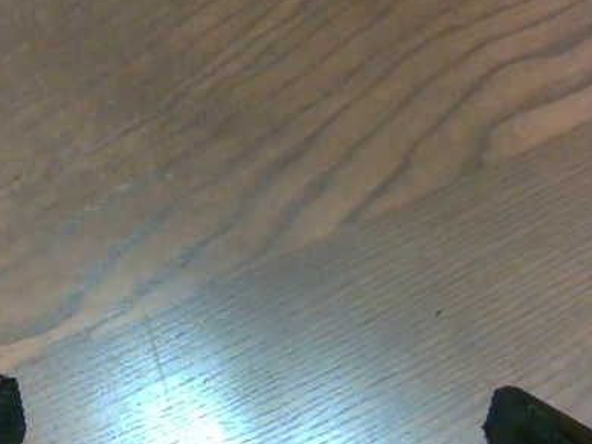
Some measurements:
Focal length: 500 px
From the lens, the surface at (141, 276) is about 9.9 in away.
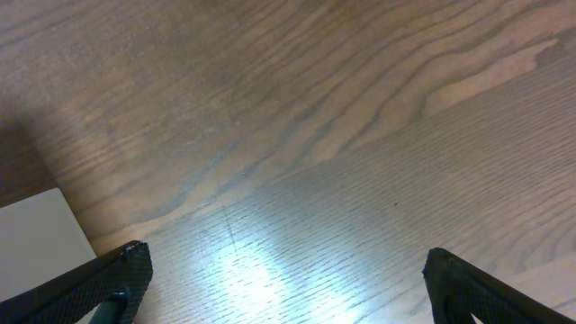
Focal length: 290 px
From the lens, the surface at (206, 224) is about 10.5 in away.
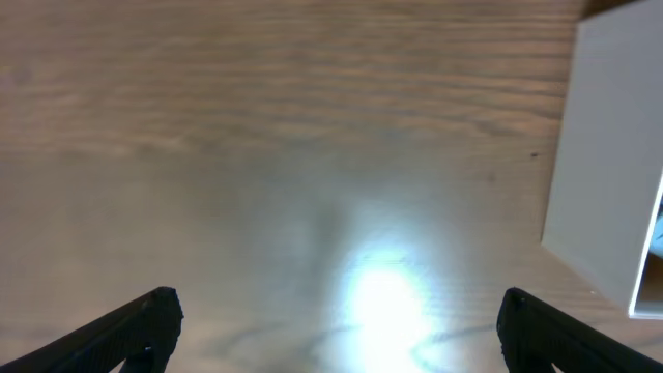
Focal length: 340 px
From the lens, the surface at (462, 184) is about 11.6 in away.
